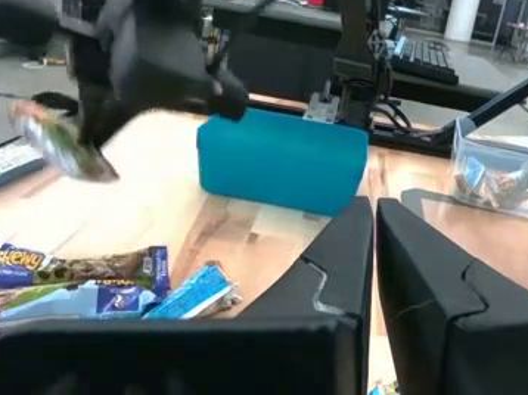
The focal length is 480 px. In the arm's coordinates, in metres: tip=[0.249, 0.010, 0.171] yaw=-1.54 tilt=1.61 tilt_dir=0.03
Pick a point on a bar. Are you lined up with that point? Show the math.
Bar: at (61, 142)
Going straight down, the gripper lands: below the picture
Error right in the picture ~ -0.203 m
Error up in the picture ~ 0.246 m
Picture right, in the arm's axes = (cos(yaw), sin(yaw)) = (cos(-1.54), sin(-1.54)) = (0.031, -1.000)
Picture up, in the arm's axes = (-sin(yaw), cos(yaw)) = (1.000, 0.031)
Move = error right * picture right + error up * picture up = -0.203 * (0.031, -1.000) + 0.246 * (1.000, 0.031) = (0.240, 0.211) m
Target = tip + move = (0.249, 0.010) + (0.240, 0.211) = (0.489, 0.221) m
Distance to move = sqrt(0.240**2 + 0.211**2) = 0.320 m
Lined up (within 0.02 m)? 0.320 >= 0.02, so no
